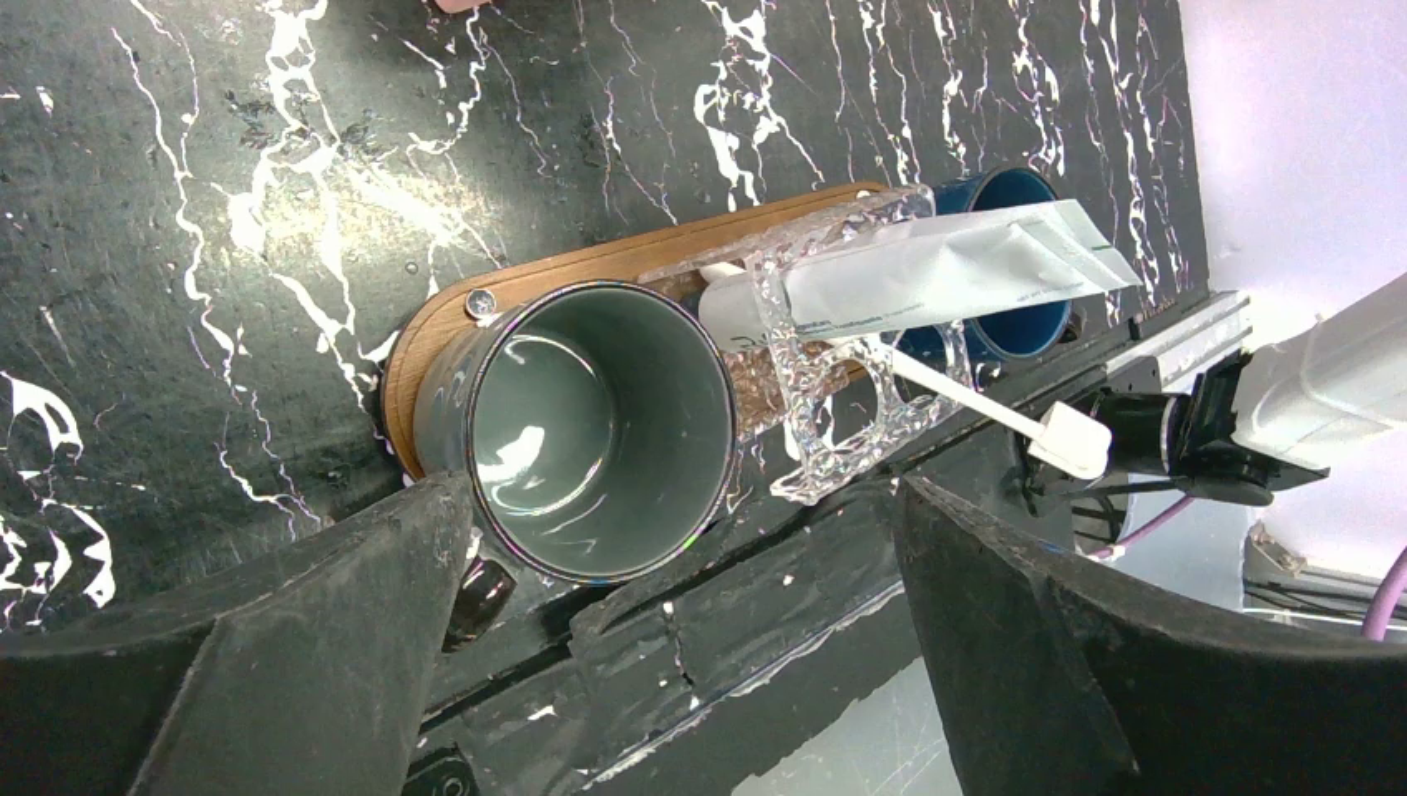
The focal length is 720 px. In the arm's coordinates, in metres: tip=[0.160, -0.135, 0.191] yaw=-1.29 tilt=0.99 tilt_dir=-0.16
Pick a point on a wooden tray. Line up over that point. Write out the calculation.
Wooden tray: pixel (628, 257)
Spot straight below the gripper: (470, 445)
Offset right in the image: about 0.069 m
Offset up in the image: about 0.078 m
Image right, in the arm's axes = (cos(yaw), sin(yaw)) = (cos(-1.29), sin(-1.29)) = (0.277, -0.961)
Image up, in the arm's axes = (-sin(yaw), cos(yaw)) = (0.961, 0.277)
Move = offset right * image right + offset up * image up = 0.069 * (0.277, -0.961) + 0.078 * (0.961, 0.277) = (0.094, -0.045) m
New position = tip + move = (0.160, -0.135) + (0.094, -0.045) = (0.254, -0.180) m
Length of the move = sqrt(0.094^2 + (-0.045)^2) = 0.104 m
Lined up before the move (within 0.02 m)? 0.104 >= 0.02, so no
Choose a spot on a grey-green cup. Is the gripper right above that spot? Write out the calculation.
Grey-green cup: pixel (573, 405)
Spot straight below the gripper: (470, 445)
Offset right in the image: about 0.041 m
Offset up in the image: about 0.014 m
Image right, in the arm's axes = (cos(yaw), sin(yaw)) = (cos(-1.29), sin(-1.29)) = (0.277, -0.961)
Image up, in the arm's axes = (-sin(yaw), cos(yaw)) = (0.961, 0.277)
Move = offset right * image right + offset up * image up = 0.041 * (0.277, -0.961) + 0.014 * (0.961, 0.277) = (0.025, -0.036) m
New position = tip + move = (0.160, -0.135) + (0.025, -0.036) = (0.185, -0.171) m
Length of the move = sqrt(0.025^2 + (-0.036)^2) = 0.044 m
Lined up (within 0.02 m)? 0.044 >= 0.02, so no
